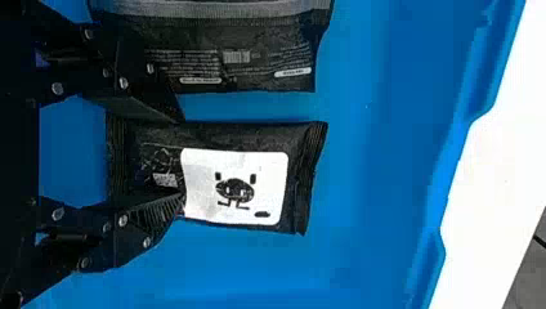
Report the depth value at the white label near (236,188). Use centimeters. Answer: roughly 18.5 centimeters
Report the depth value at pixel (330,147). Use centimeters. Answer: roughly 21.7 centimeters
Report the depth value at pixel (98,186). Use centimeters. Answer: roughly 19.5 centimeters
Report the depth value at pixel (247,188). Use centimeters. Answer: roughly 18.5 centimeters
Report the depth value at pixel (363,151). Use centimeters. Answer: roughly 22.1 centimeters
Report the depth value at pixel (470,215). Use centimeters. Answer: roughly 27.2 centimeters
